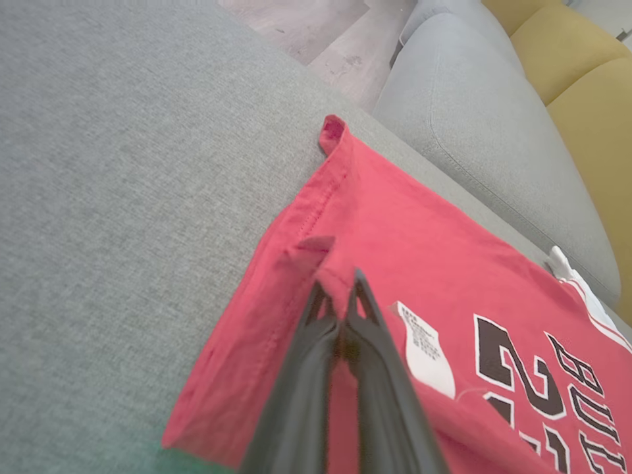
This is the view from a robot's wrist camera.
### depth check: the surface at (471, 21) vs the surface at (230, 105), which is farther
The surface at (471, 21) is the farther one.

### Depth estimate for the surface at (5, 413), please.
It's about 9.3 centimetres away.

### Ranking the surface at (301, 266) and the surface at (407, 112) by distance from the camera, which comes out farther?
The surface at (407, 112), by depth.

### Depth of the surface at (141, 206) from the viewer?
The surface at (141, 206) sits about 14.5 centimetres away.

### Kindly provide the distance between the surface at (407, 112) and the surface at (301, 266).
Just about 51.8 centimetres.

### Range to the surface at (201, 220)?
15.4 centimetres or so.

